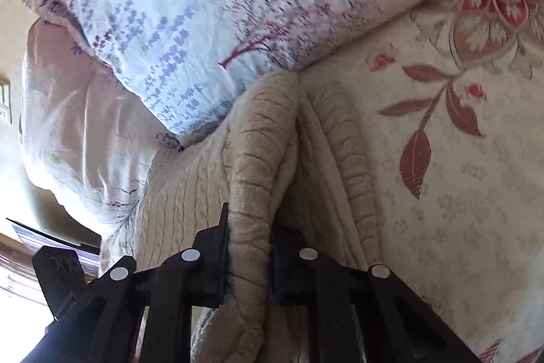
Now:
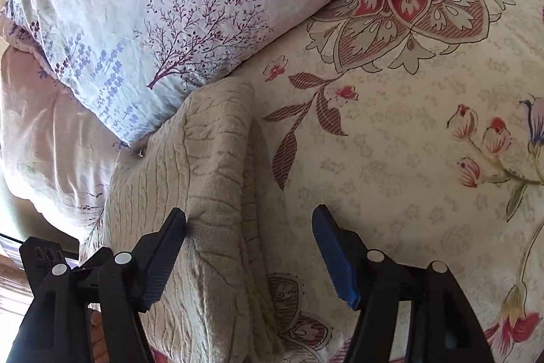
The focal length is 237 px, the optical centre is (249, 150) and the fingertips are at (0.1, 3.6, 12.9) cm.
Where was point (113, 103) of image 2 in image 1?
[168, 84]
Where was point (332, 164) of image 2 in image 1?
[473, 169]
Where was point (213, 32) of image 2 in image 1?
[320, 3]
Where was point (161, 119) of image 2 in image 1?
[228, 107]
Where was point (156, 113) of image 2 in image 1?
[224, 99]
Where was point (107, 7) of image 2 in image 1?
out of view
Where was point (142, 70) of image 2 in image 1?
[217, 43]
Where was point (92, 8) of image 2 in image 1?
out of view
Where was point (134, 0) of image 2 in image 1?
out of view
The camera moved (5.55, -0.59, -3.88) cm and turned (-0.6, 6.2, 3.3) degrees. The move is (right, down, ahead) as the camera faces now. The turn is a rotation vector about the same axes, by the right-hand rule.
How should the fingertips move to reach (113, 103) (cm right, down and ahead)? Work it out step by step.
In image 1: (168, 84)
Lens distortion: too large to triangulate
Depth ≈ 24.7 cm
Right of the camera ≈ -16.4 cm
Down from the camera ≈ -5.6 cm
From the fingertips = (right, down, depth) - fingertips = (-16.4, -5.6, 24.7) - (0.1, 3.6, 12.9) = (-16.5, -9.2, 11.8) cm
Would closing now pinch that exact spot? no
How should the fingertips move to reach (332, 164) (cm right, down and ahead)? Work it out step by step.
In image 1: (473, 169)
Lens distortion: too large to triangulate
Depth ≈ 12.7 cm
Right of the camera ≈ 4.6 cm
Down from the camera ≈ 0.8 cm
From the fingertips = (right, down, depth) - fingertips = (4.6, 0.8, 12.7) - (0.1, 3.6, 12.9) = (4.5, -2.8, -0.2) cm
Would closing now pinch that exact spot? no
